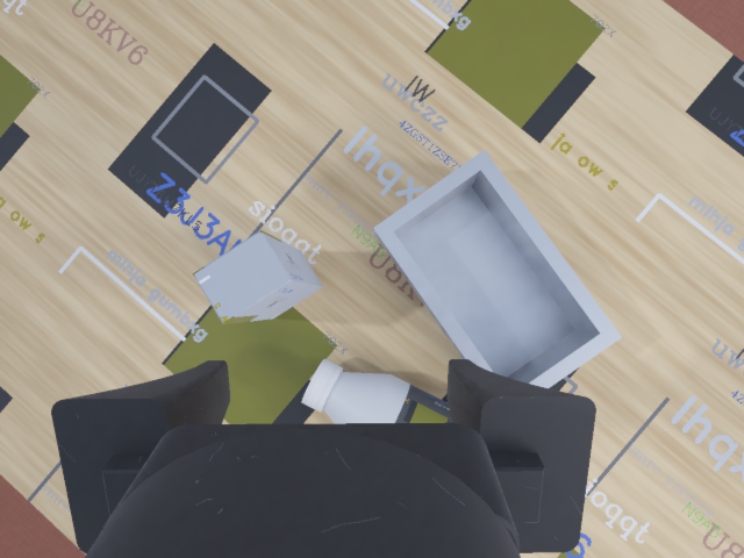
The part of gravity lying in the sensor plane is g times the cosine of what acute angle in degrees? 86
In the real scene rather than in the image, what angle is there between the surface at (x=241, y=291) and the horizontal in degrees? 0
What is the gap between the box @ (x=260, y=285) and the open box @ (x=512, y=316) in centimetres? 4.8
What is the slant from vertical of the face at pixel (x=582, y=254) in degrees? 90
